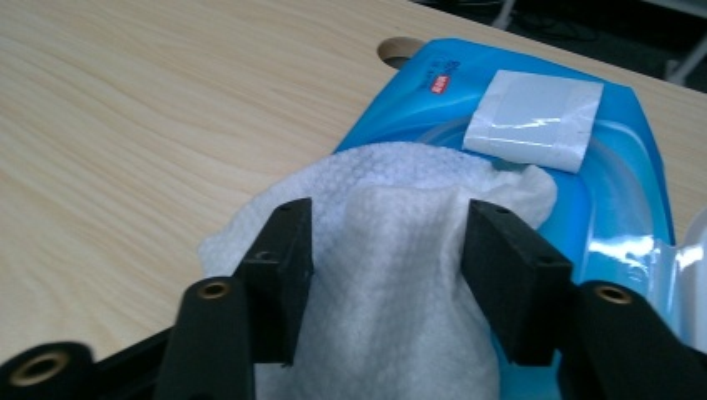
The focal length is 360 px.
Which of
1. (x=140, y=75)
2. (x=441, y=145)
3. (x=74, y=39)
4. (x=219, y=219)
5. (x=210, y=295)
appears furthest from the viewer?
(x=74, y=39)

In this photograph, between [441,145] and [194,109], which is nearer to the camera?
[441,145]

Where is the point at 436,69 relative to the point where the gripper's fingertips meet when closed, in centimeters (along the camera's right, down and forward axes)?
(2.8, -6.4, 4.7)

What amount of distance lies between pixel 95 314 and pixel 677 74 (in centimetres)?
200.2

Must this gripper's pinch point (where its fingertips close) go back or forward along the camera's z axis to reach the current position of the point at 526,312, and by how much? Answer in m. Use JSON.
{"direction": "back", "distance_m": 0.045}

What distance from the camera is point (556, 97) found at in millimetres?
130

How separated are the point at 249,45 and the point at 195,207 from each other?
0.498ft

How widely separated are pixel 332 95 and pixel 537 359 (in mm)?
207

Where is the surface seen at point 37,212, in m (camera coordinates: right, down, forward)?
(-0.155, 0.006, 0.177)

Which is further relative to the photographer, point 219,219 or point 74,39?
point 74,39

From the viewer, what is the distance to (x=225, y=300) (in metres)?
0.063

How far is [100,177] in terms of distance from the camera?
0.192m

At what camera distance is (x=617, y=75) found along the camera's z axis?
28.1cm

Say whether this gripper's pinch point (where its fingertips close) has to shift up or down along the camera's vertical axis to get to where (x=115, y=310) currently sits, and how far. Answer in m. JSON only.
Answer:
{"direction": "down", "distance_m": 0.040}

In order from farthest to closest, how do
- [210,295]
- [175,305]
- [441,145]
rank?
[175,305], [441,145], [210,295]

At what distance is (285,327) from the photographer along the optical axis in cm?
7.1

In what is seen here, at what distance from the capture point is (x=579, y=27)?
172.9cm

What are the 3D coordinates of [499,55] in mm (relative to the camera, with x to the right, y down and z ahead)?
(67, -66, 164)

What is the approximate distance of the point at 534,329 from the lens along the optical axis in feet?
0.225

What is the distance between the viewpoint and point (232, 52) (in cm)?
26.9

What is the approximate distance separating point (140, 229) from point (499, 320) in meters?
0.166

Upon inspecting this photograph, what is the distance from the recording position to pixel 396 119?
0.145 metres

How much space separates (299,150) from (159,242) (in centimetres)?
8.8

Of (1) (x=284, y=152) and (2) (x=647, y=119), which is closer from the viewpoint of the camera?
(1) (x=284, y=152)

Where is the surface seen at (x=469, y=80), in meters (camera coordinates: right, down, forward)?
(0.049, -0.050, 0.152)

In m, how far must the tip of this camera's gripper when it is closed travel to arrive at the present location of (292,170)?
0.102

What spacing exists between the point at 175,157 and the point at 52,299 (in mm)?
88
